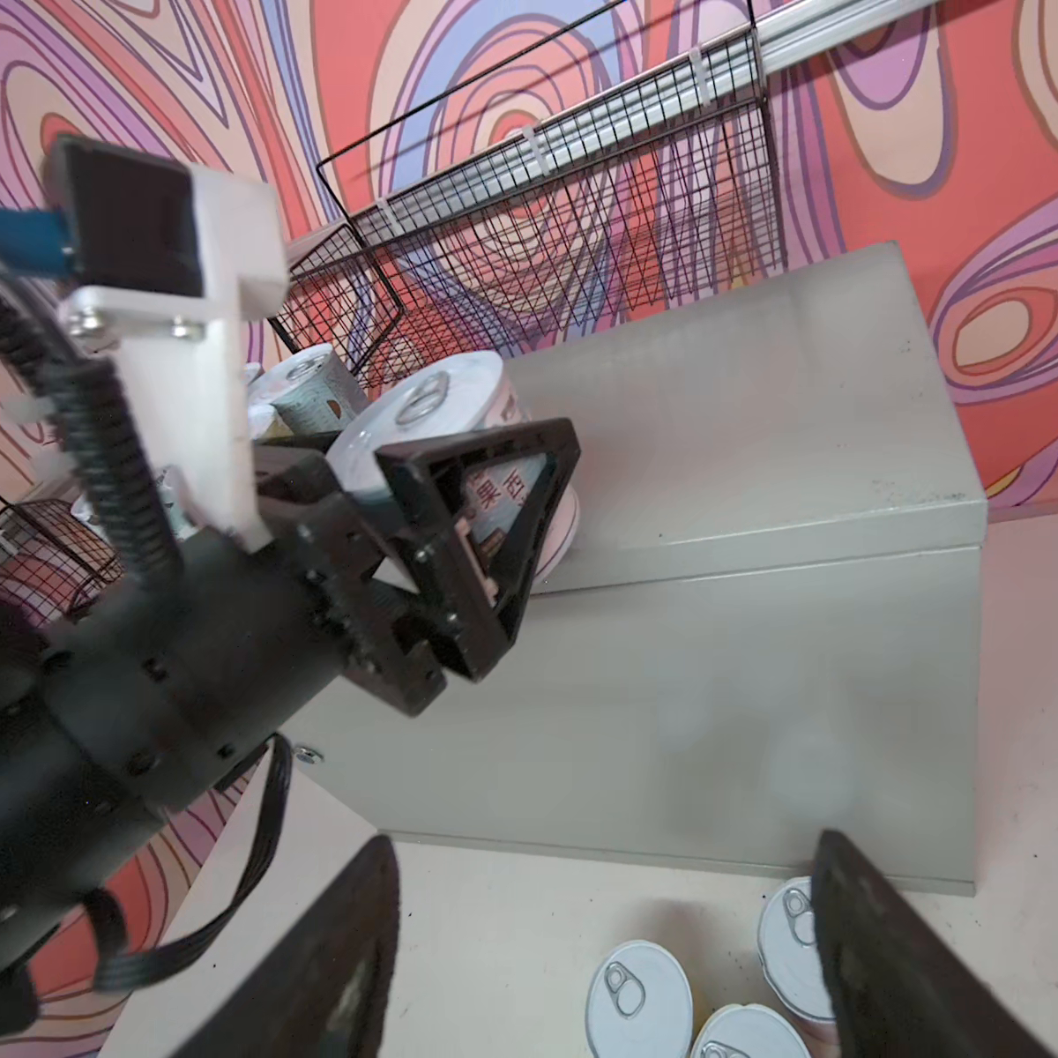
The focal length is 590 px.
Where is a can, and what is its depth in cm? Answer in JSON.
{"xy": [637, 994], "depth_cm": 39.4}
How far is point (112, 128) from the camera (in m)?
0.57
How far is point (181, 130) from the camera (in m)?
0.56
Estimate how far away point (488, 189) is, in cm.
49.4
